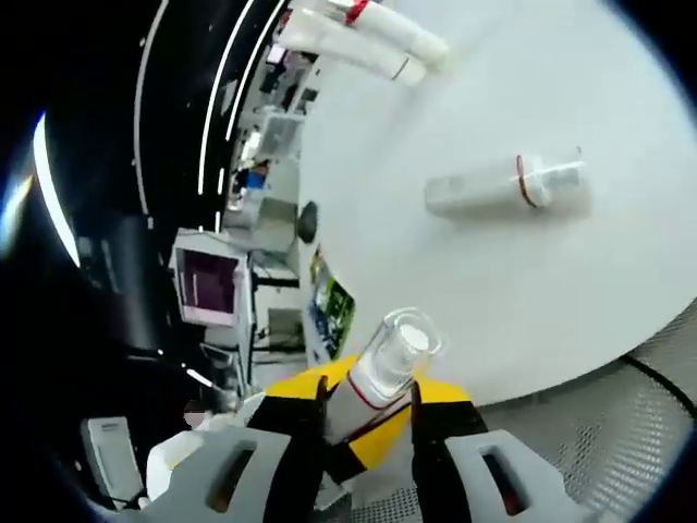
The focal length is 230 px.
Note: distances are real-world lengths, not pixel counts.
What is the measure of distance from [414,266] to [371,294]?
0.08m

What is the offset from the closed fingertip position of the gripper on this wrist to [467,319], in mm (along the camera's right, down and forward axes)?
(67, -20, 30)

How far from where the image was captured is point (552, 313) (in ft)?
0.33

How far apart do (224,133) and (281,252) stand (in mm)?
2673

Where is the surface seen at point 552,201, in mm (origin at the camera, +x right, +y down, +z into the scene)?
(120, -45, 104)

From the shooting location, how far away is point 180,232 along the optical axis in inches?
133.21

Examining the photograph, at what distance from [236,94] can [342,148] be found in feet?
14.61

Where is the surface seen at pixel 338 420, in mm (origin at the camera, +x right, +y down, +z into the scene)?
(-13, 78, 104)

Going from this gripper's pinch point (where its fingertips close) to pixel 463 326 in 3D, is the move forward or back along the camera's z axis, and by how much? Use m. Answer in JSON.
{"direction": "forward", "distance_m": 0.033}

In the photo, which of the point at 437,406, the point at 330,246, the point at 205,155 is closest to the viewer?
the point at 437,406

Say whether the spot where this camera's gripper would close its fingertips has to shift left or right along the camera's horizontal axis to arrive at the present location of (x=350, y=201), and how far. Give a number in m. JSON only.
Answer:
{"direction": "left", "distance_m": 0.032}

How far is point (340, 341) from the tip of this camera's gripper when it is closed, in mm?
215

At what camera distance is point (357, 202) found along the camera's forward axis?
332 millimetres

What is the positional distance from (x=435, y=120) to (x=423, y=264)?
0.16m

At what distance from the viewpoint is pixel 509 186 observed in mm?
109

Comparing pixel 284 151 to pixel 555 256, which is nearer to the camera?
pixel 555 256

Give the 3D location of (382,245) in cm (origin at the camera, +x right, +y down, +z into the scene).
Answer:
(2.3, -3.1, 26.6)

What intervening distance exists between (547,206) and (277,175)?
277.2cm

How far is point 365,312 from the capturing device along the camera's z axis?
28.2cm

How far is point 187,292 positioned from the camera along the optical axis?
2.024 feet

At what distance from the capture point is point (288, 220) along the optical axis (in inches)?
137.81

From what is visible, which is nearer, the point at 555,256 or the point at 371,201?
the point at 555,256

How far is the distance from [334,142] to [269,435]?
0.55 m

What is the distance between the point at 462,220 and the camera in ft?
0.56

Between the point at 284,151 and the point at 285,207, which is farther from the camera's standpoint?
the point at 285,207

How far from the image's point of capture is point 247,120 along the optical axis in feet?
10.48

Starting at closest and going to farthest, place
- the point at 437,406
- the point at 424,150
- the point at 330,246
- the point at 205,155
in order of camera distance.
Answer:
1. the point at 437,406
2. the point at 424,150
3. the point at 330,246
4. the point at 205,155
